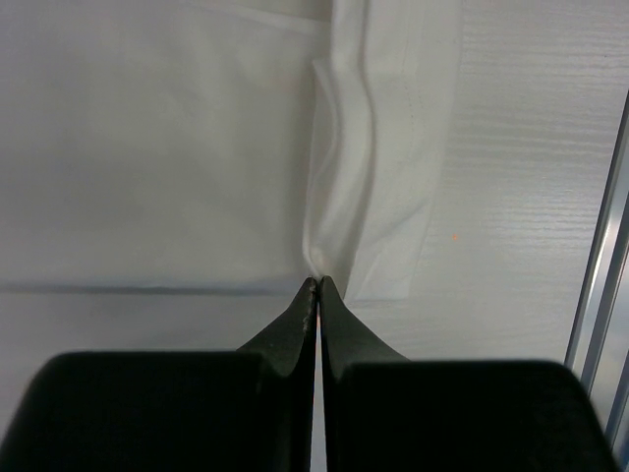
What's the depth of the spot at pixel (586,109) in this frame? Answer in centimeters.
~18.0 cm
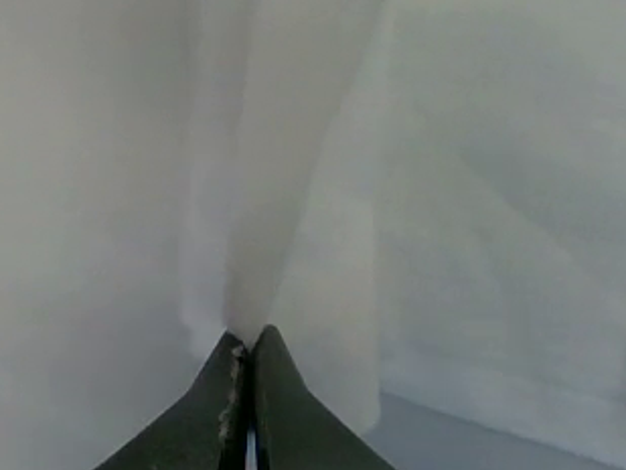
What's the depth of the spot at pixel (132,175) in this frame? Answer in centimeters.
~20.2 cm
